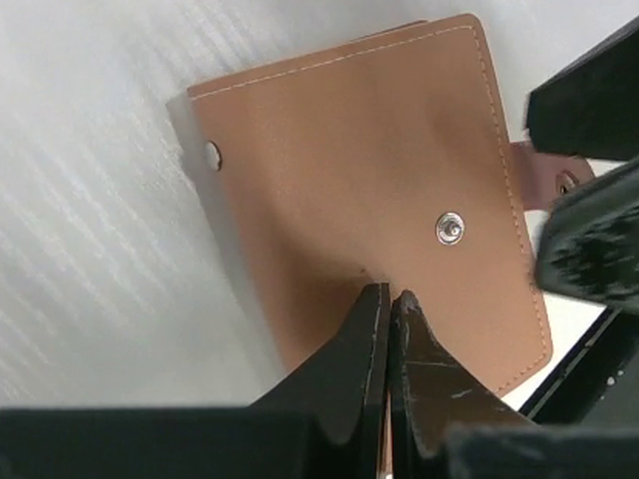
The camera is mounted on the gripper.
| less depth (pixel (382, 396) vs pixel (76, 349)) | pixel (382, 396) |
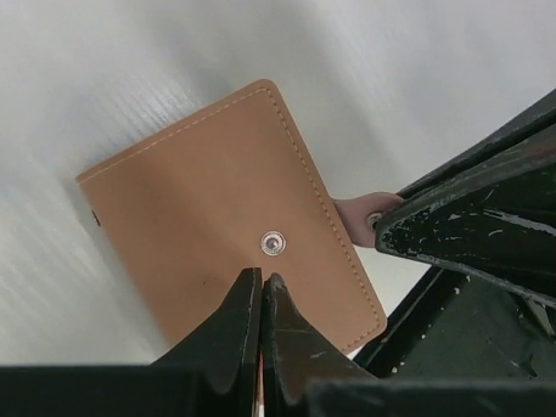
| less depth (pixel (319, 277) vs pixel (447, 409)) | pixel (447, 409) |
